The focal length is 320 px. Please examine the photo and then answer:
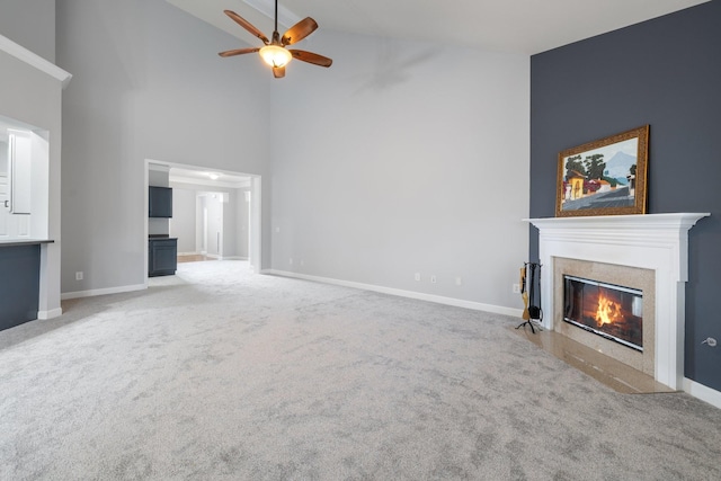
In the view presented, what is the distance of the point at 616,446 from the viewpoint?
1.66m

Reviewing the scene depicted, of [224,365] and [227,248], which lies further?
[227,248]

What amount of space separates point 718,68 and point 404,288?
3.99 metres

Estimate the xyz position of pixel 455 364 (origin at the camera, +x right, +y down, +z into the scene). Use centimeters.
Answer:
(79, 103, 265)

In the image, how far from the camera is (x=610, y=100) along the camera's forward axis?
9.52 feet

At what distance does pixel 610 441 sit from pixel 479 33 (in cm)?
394

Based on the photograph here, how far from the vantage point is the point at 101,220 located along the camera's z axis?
513cm

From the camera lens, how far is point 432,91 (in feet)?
15.4

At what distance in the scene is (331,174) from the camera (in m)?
6.24

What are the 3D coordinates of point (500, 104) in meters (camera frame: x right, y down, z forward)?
(1.79, -1.74, 4.06)

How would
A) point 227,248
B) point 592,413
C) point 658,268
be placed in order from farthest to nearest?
point 227,248 > point 658,268 > point 592,413

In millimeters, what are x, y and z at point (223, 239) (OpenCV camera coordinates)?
(-4661, -38, 10828)

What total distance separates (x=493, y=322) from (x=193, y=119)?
6.26 meters

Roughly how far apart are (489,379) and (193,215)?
12620mm

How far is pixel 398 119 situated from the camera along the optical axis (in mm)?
5152

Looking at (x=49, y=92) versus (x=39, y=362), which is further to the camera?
(x=49, y=92)

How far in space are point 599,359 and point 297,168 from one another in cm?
597

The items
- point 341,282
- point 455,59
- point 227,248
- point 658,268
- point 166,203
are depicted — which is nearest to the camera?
point 658,268

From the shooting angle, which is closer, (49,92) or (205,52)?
(49,92)

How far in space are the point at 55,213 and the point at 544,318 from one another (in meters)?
5.92

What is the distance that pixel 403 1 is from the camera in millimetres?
3625

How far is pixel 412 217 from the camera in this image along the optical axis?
5016mm

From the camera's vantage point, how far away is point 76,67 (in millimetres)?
4801
